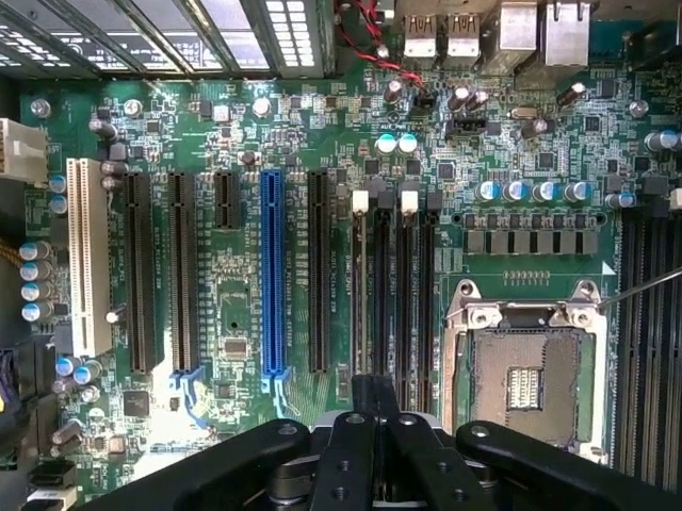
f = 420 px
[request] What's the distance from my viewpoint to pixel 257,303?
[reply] Estimated at 19.4 centimetres.
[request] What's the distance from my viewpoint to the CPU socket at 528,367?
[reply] Estimated at 19.3 centimetres.
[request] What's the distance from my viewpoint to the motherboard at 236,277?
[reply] Estimated at 19.3 centimetres.
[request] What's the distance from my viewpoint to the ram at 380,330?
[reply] Estimated at 19.2 centimetres.
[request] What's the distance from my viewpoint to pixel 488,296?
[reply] Estimated at 19.3 centimetres.
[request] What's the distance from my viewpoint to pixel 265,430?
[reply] Estimated at 10.0 centimetres.
